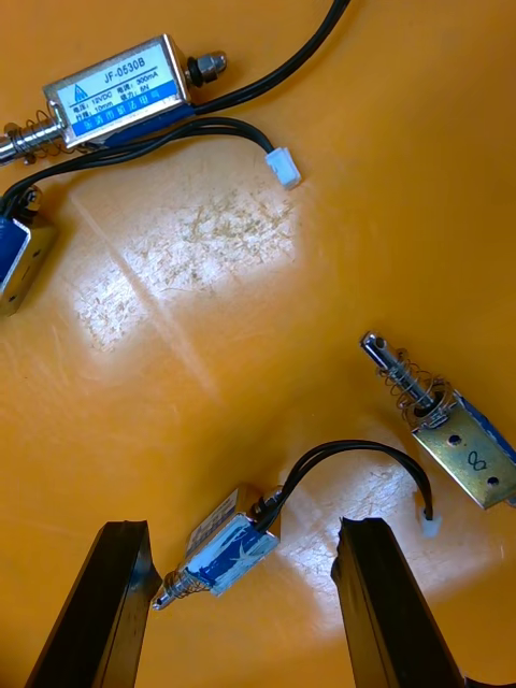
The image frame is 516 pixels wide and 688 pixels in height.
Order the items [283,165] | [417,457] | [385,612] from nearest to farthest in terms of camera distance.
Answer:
[385,612] < [283,165] < [417,457]

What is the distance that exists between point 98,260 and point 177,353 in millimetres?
33

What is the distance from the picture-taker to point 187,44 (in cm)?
9.8

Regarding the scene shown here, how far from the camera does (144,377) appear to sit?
0.404 ft

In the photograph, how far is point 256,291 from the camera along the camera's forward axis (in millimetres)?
112

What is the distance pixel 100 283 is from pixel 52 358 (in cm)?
2.9

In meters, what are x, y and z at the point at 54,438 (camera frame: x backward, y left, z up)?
(-0.133, 0.061, -0.033)

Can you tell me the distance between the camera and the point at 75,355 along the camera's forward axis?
12.4 cm

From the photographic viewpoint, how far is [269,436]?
0.123 m

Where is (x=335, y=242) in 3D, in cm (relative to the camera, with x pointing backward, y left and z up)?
(-10.6, -2.2, 2.3)

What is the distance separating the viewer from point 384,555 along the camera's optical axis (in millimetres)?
88

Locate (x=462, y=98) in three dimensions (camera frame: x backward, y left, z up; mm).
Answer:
(-94, -48, 53)

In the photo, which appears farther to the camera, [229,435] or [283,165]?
[229,435]

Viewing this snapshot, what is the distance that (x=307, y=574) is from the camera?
0.135 metres

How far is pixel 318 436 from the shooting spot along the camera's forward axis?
121 mm

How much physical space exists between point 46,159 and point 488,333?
12.1 cm

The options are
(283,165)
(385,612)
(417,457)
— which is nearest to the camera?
(385,612)

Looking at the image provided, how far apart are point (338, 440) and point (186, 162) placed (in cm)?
8.5

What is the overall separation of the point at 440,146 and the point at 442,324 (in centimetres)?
4.3

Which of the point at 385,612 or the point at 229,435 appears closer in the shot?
the point at 385,612

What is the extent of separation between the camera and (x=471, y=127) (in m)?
0.095

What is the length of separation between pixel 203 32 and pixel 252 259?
5.3 centimetres

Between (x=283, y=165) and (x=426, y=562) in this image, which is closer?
(x=283, y=165)
